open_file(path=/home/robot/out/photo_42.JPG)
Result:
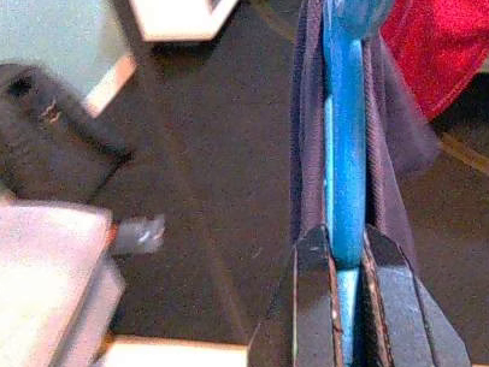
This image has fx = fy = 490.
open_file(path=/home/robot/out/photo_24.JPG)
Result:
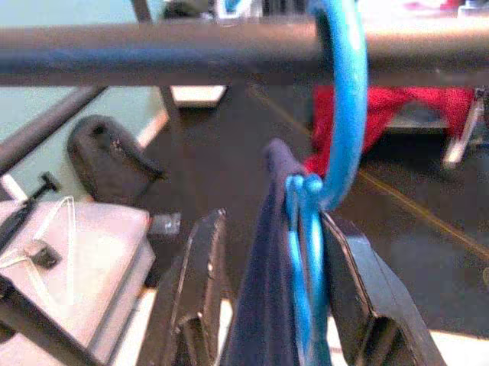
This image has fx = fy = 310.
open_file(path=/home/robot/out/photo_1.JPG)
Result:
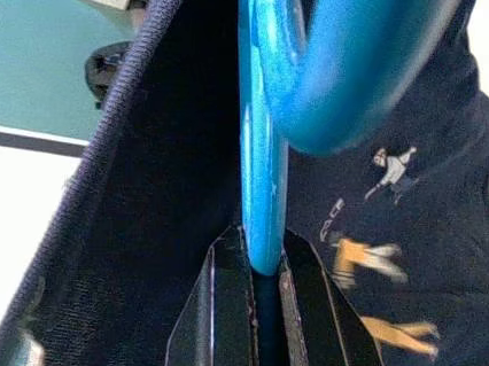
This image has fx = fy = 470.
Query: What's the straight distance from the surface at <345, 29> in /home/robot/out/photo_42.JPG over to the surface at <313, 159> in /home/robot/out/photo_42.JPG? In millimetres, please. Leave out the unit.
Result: 35
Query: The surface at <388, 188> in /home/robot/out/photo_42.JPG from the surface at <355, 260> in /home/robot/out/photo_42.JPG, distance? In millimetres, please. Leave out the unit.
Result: 33
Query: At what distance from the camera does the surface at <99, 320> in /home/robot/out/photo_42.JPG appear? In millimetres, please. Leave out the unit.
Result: 945
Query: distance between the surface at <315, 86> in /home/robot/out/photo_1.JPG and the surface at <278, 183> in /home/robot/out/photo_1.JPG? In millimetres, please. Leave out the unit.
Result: 24
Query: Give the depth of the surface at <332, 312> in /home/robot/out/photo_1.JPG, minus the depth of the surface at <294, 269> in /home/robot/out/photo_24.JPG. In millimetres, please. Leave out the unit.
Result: -35
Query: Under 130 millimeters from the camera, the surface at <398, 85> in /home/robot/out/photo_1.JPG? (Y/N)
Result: Y
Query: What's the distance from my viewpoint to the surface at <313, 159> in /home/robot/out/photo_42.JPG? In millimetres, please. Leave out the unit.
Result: 110
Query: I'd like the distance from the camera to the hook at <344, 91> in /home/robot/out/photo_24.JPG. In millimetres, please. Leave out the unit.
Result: 72
